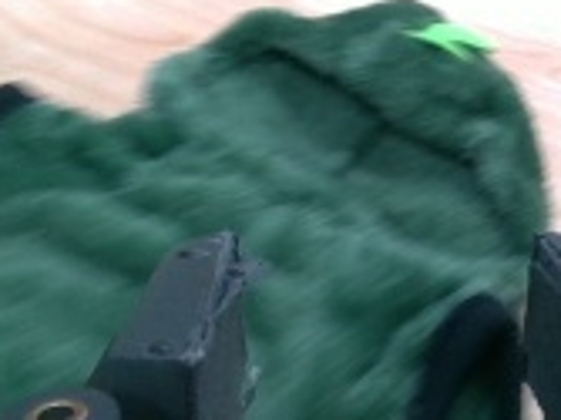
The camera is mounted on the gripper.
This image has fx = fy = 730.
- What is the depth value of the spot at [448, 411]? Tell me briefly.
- Around 15.7cm.
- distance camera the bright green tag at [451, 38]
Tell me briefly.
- Approximately 21.8cm.
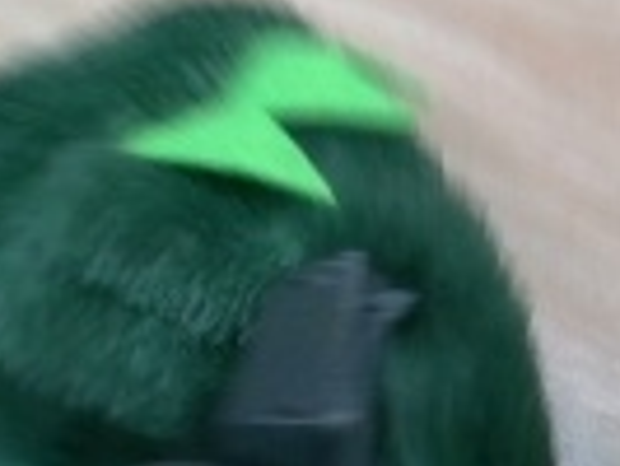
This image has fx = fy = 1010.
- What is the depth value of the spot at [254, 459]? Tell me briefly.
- Around 7.5cm.
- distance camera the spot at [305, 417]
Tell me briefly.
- Approximately 7.6cm.
